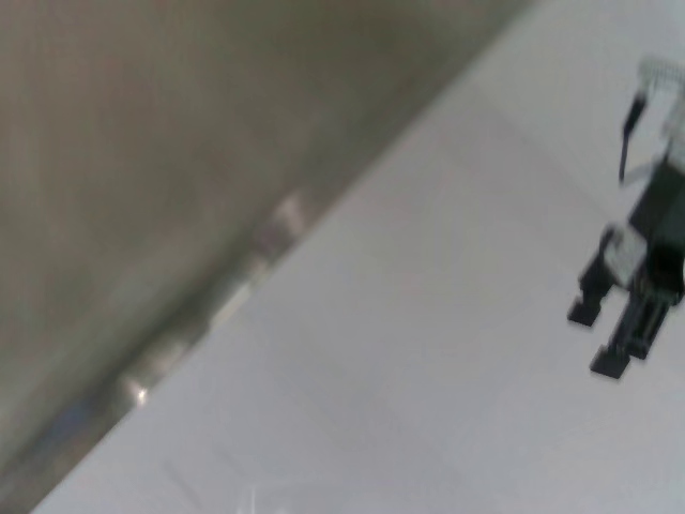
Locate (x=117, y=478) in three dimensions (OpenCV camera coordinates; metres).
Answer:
(-0.181, 0.171, 0.508)

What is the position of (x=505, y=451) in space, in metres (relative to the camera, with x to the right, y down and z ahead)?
(0.130, 0.161, 0.544)

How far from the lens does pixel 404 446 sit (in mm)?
536

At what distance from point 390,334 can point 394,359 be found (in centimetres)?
2.1

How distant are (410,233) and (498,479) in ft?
0.710

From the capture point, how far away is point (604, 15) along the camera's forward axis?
593 millimetres

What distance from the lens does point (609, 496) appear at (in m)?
0.550

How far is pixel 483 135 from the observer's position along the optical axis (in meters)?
0.572

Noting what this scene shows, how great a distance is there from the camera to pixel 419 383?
0.543 m

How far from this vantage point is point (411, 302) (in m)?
0.549

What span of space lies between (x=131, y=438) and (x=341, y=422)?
166mm

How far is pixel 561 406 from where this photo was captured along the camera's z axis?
55.3 centimetres

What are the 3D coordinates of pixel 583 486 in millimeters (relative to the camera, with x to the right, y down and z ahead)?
(196, 191, 549)

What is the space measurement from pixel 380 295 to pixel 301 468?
154 mm

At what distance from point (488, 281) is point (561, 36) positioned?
230mm

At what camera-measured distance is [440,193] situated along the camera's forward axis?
562mm

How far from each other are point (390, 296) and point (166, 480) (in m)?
0.230

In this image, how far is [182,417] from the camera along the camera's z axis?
0.518m
